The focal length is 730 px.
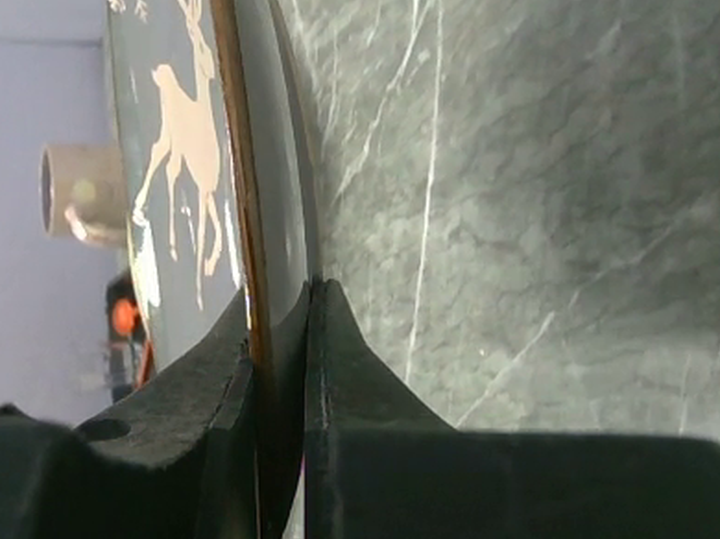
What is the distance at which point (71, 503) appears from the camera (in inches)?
1.41

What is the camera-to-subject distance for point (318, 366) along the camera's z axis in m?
0.097

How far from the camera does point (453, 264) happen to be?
1.066 feet

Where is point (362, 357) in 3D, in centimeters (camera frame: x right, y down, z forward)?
(0.0, 1.2, 10.1)

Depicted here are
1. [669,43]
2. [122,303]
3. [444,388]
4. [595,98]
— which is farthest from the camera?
[122,303]

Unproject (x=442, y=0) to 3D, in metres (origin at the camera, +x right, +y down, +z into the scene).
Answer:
(0.037, -0.120, 0.316)

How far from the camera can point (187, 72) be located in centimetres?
20.4

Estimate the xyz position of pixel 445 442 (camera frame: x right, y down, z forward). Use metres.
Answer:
(0.004, 0.008, 0.034)

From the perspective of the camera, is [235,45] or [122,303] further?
[122,303]

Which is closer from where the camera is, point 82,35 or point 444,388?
point 444,388

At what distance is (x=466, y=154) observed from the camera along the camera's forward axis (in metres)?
0.311

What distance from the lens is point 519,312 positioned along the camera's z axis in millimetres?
291

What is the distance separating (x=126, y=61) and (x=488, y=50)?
0.472 ft

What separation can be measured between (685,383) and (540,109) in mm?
108

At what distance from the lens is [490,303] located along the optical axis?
0.306 metres

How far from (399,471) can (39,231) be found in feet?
3.228

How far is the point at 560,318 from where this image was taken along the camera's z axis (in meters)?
0.273

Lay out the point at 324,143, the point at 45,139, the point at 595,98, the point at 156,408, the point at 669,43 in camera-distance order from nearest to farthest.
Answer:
the point at 156,408 → the point at 669,43 → the point at 595,98 → the point at 324,143 → the point at 45,139

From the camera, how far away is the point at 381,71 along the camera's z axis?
36.3 centimetres

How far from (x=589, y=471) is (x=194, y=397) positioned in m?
0.059

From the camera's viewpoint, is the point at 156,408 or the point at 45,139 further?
the point at 45,139

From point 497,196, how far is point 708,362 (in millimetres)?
104

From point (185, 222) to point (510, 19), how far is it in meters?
0.151
